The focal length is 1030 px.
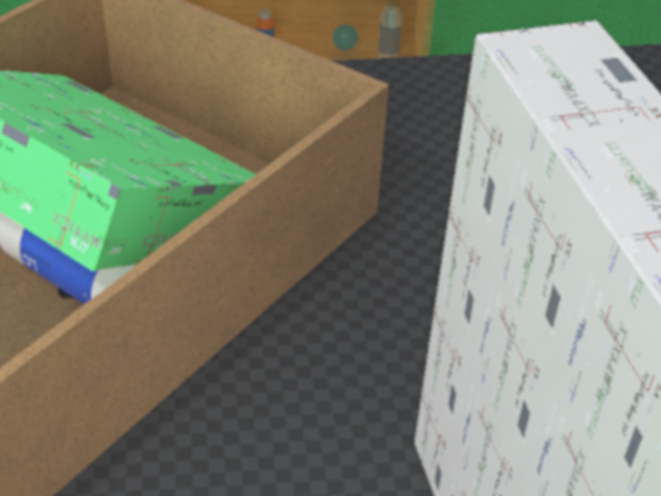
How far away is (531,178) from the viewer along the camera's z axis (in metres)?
0.428

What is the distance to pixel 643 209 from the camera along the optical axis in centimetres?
37.8

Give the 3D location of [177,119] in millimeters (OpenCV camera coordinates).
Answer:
(-136, -115, 910)

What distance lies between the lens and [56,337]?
55.4 cm

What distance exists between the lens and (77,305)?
73.5 cm

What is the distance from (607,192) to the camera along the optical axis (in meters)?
0.384

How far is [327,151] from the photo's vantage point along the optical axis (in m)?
0.718

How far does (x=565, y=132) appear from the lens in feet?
1.347

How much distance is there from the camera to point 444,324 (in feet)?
1.861

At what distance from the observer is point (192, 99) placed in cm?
88.3
